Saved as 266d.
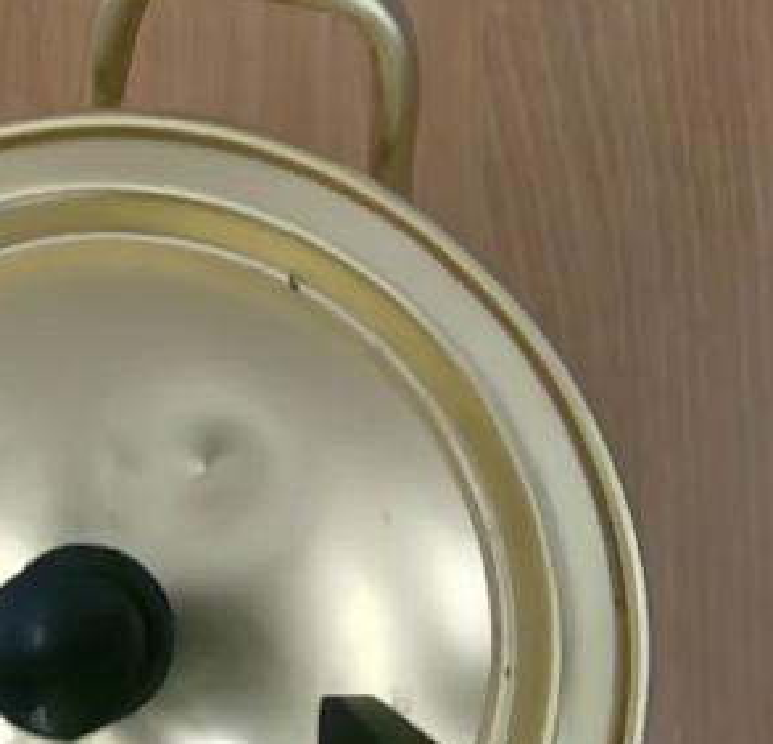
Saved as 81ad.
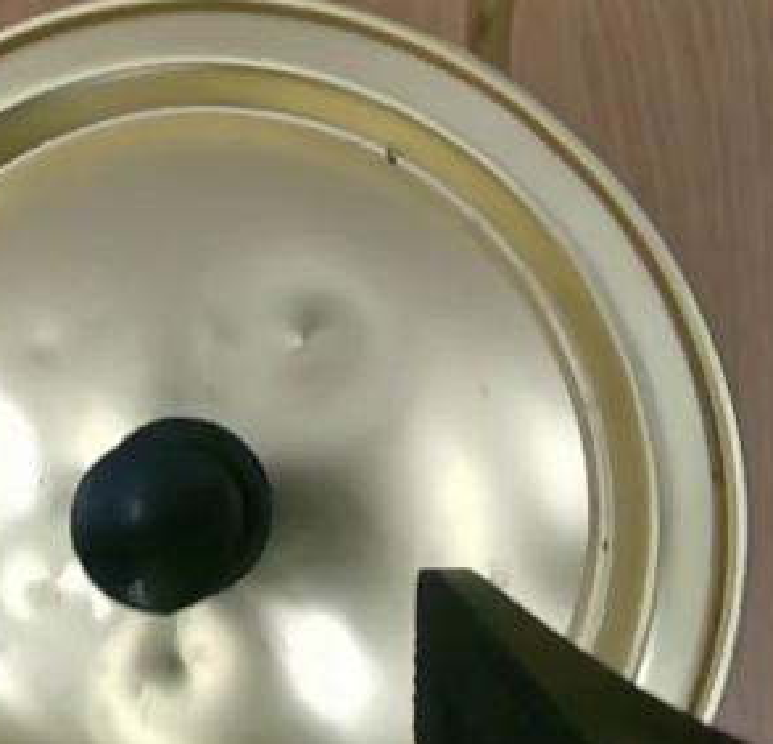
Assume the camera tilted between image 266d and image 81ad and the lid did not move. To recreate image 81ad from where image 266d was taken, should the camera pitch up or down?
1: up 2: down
2
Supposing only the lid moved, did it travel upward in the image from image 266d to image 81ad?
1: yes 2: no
1
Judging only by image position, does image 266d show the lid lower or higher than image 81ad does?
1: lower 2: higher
1
